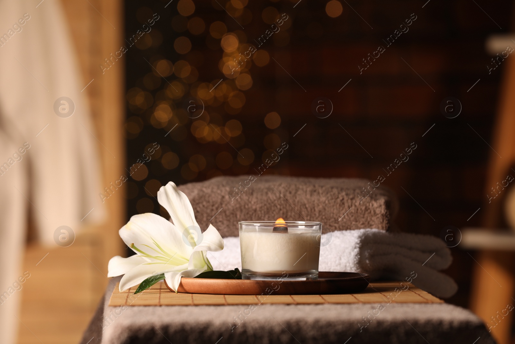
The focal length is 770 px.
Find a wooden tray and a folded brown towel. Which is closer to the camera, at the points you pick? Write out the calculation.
Wooden tray: at (277, 286), depth: about 79.6 cm
Folded brown towel: at (290, 201), depth: about 96.3 cm
Compare the depths: 79.6 < 96.3
Answer: wooden tray
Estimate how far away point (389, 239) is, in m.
0.940
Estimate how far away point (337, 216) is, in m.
0.961
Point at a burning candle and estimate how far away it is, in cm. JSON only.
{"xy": [280, 250], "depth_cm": 81.5}
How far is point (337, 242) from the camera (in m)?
0.919
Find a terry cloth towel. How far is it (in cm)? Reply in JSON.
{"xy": [372, 258], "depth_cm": 91.7}
